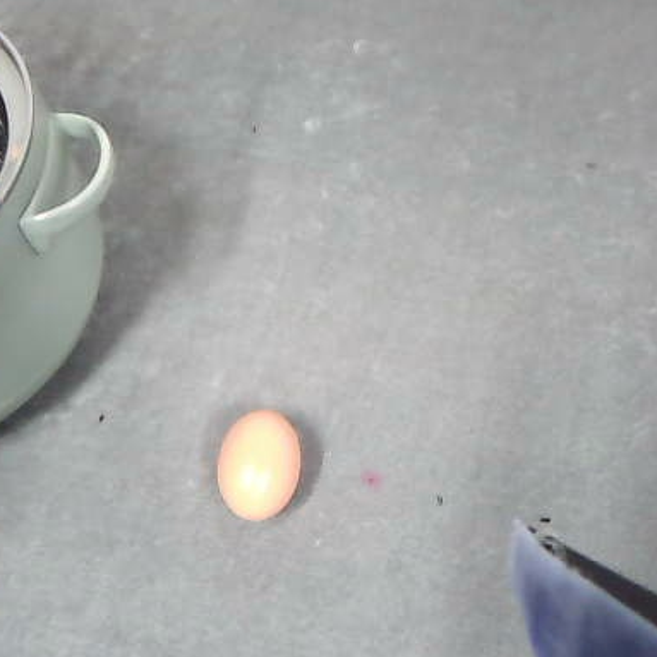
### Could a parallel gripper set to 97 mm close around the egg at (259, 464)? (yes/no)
Yes.

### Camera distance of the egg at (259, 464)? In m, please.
0.385 m.

